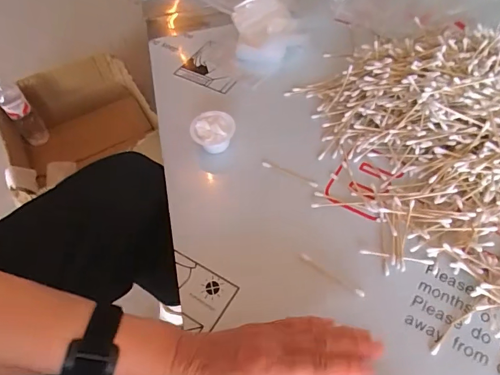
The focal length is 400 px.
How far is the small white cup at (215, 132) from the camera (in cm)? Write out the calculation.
Edges: (189, 130), (235, 130)
Actual size ≈ 5.6 cm
Size in the image = 235 - 189 = 46 px
Depth = focal length × actual size / size in the image = 400 × 5.6 / 46 = 48.7 cm
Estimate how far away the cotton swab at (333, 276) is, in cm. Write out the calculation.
Edges: (299, 255), (364, 297)
Actual size ≈ 7.6 cm
Size in the image = √((364 - 299)² + (297 - 255)²) = 77 px
Depth = focal length × actual size / size in the image = 400 × 7.6 / 77 = 39.5 cm
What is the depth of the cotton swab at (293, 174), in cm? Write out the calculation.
Edges: (262, 162), (318, 185)
Actual size ≈ 7.1 cm
Size in the image = √((318 - 262)² + (185 - 162)²) = 61 px
Depth = focal length × actual size / size in the image = 400 × 7.1 / 61 = 46.6 cm
